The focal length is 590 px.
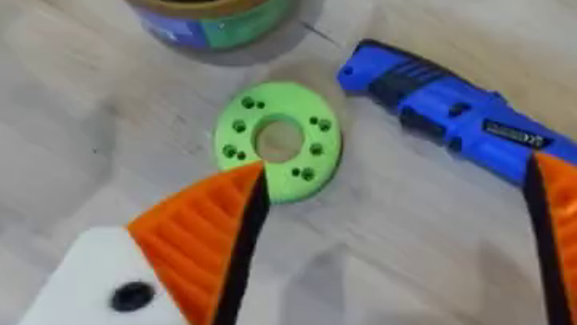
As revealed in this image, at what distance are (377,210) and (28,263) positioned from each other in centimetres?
24.2

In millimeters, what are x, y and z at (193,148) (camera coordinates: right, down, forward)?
(-68, -11, 446)

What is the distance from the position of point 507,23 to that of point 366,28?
0.12 m

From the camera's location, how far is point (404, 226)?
0.42 metres

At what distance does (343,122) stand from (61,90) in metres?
0.21

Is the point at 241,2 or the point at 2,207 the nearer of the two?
the point at 241,2

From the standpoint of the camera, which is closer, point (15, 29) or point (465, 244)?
point (465, 244)

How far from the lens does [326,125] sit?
0.43 m

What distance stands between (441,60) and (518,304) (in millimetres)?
194

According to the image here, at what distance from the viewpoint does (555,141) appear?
38.3cm

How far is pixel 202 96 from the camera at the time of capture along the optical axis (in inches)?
17.90

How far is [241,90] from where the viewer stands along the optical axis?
454mm

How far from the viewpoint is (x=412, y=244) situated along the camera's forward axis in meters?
0.42

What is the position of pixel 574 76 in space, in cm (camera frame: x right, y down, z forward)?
(22.8, -6.9, 43.9)

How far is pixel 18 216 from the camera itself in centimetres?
44.3

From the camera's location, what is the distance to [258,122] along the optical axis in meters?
0.43

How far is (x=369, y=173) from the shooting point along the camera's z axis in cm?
43.3

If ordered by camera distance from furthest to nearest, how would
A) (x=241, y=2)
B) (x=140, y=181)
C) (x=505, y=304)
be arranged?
(x=140, y=181) > (x=505, y=304) > (x=241, y=2)

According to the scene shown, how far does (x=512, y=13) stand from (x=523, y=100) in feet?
0.25

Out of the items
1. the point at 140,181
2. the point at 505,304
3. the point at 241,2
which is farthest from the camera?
the point at 140,181

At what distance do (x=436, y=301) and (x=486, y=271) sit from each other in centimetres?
4.3

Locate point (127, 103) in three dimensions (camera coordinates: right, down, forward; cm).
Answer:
(-11.7, -4.5, 45.7)

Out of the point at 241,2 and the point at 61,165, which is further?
the point at 61,165
